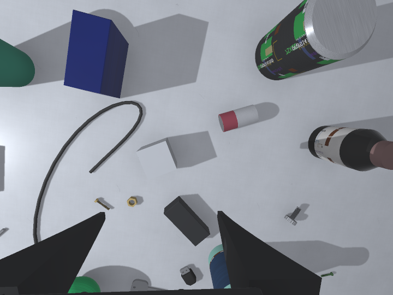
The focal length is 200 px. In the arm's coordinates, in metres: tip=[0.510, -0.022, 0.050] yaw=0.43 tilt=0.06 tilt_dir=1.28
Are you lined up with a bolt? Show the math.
Bolt: at (101, 203)
Going straight down, the gripper lands at: (169, 166)
Error right in the picture ≈ -0.100 m
Error up in the picture ≈ -0.054 m
Picture right, in the arm's axes = (cos(yaw), sin(yaw)) = (cos(0.43), sin(0.43)) = (0.909, 0.417)
Picture up, in the arm's axes = (-sin(yaw), cos(yaw)) = (-0.417, 0.909)
Move = error right * picture right + error up * picture up = -0.100 * (0.909, 0.417) + (-0.054) * (-0.417, 0.909) = (-0.068, -0.091) m
Target = tip + move = (0.510, -0.022) + (-0.068, -0.091) = (0.442, -0.113) m
Distance to move = sqrt((-0.068)^2 + (-0.091)^2) = 0.114 m
Lined up (within 0.02 m)? 0.114 >= 0.02, so no
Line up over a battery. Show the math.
Battery: at (238, 118)
Going straight down, the gripper lands at: (169, 166)
Error right in the picture ≈ 0.094 m
Error up in the picture ≈ 0.073 m
Picture right, in the arm's axes = (cos(yaw), sin(yaw)) = (cos(0.43), sin(0.43)) = (0.909, 0.417)
Picture up, in the arm's axes = (-sin(yaw), cos(yaw)) = (-0.417, 0.909)
Move = error right * picture right + error up * picture up = 0.094 * (0.909, 0.417) + 0.073 * (-0.417, 0.909) = (0.055, 0.106) m
Target = tip + move = (0.510, -0.022) + (0.055, 0.106) = (0.565, 0.084) m
Distance to move = sqrt(0.055^2 + 0.106^2) = 0.119 m
Lined up before the move (within 0.02 m)? 0.119 >= 0.02, so no
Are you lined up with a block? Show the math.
Block: at (186, 220)
Going straight down, the gripper lands at: (169, 166)
Error right in the picture ≈ 0.025 m
Error up in the picture ≈ -0.077 m
Picture right, in the arm's axes = (cos(yaw), sin(yaw)) = (cos(0.43), sin(0.43)) = (0.909, 0.417)
Picture up, in the arm's axes = (-sin(yaw), cos(yaw)) = (-0.417, 0.909)
Move = error right * picture right + error up * picture up = 0.025 * (0.909, 0.417) + (-0.077) * (-0.417, 0.909) = (0.055, -0.060) m
Target = tip + move = (0.510, -0.022) + (0.055, -0.060) = (0.565, -0.082) m
Distance to move = sqrt(0.055^2 + (-0.060)^2) = 0.081 m
Lined up (within 0.02 m)? 0.081 >= 0.02, so no
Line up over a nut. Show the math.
Nut: at (130, 203)
Going straight down, the gripper lands at: (169, 166)
Error right in the picture ≈ -0.059 m
Error up in the picture ≈ -0.055 m
Picture right, in the arm's axes = (cos(yaw), sin(yaw)) = (cos(0.43), sin(0.43)) = (0.909, 0.417)
Picture up, in the arm's axes = (-sin(yaw), cos(yaw)) = (-0.417, 0.909)
Move = error right * picture right + error up * picture up = -0.059 * (0.909, 0.417) + (-0.055) * (-0.417, 0.909) = (-0.031, -0.075) m
Target = tip + move = (0.510, -0.022) + (-0.031, -0.075) = (0.479, -0.097) m
Distance to move = sqrt((-0.031)^2 + (-0.075)^2) = 0.081 m
Lined up before the move (within 0.02 m)? 0.081 >= 0.02, so no
